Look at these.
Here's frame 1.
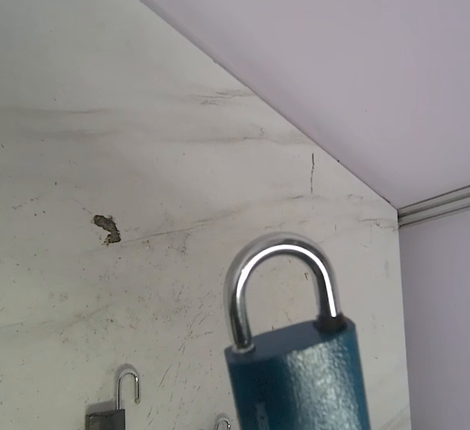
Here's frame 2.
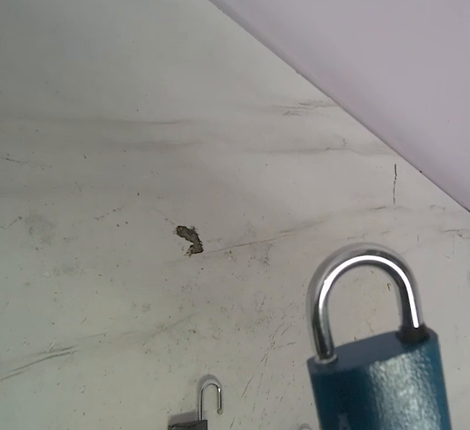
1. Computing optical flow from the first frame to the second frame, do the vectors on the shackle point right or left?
right
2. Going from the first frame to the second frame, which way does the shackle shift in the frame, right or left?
right
